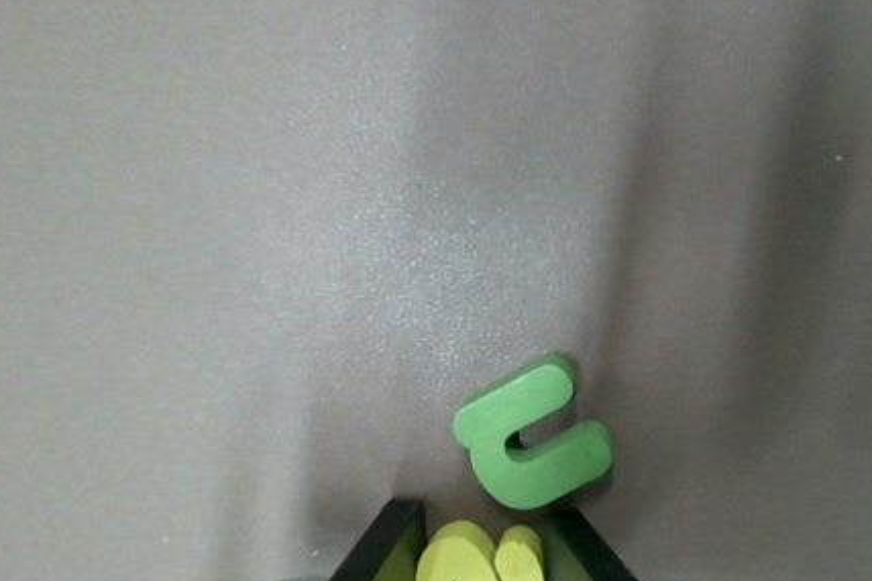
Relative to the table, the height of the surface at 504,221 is 0.0 in.
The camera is 5.8 in above the table.
